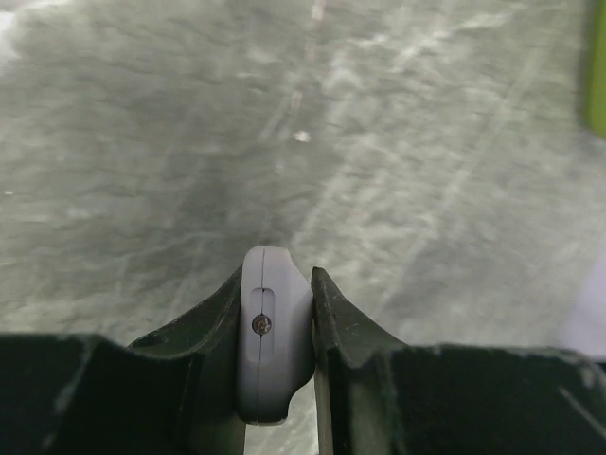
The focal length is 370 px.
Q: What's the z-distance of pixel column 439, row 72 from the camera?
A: Estimated at 223 mm.
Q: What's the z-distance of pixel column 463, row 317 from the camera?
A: Estimated at 373 mm.
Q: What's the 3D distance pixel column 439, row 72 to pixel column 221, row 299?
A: roughly 196 mm
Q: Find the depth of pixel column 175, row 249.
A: About 172 mm.
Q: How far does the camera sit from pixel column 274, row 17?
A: About 156 mm.
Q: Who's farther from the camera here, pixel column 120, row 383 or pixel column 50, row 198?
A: Pixel column 50, row 198 is the more distant one.
